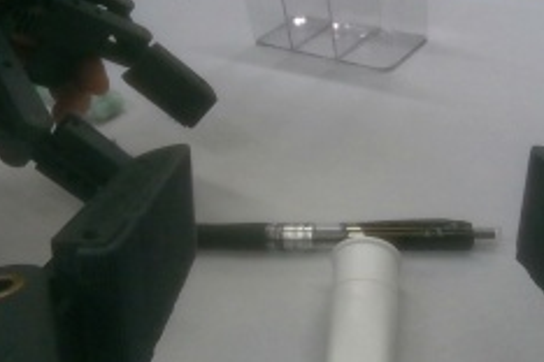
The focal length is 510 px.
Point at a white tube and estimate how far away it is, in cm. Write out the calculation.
Location: (363, 256)
Edge pixels: (330, 327), (393, 331)
Size in the image = √((393 − 330)² + (331 − 327)²) = 63 px
Physical size ≈ 2.0 cm
Depth = focal length × physical size ÷ size in the image = 510 × 2.0 ÷ 63 = 16.2 cm
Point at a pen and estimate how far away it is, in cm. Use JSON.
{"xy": [412, 233], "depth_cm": 21.1}
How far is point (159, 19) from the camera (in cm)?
48.4
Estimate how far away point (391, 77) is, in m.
0.333
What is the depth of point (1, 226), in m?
0.263
